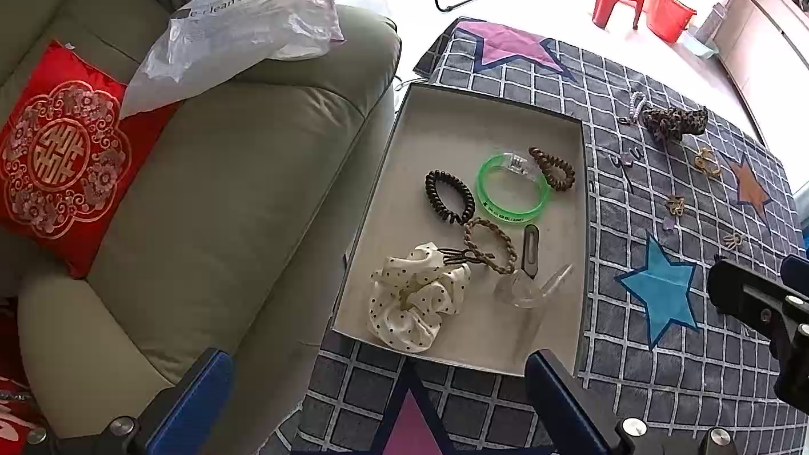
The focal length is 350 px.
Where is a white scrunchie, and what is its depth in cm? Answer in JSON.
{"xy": [414, 288], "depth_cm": 29.1}
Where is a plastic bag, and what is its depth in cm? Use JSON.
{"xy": [275, 15], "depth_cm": 50.7}
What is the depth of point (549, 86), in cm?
41.8
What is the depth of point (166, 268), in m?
0.47
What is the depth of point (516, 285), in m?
0.31
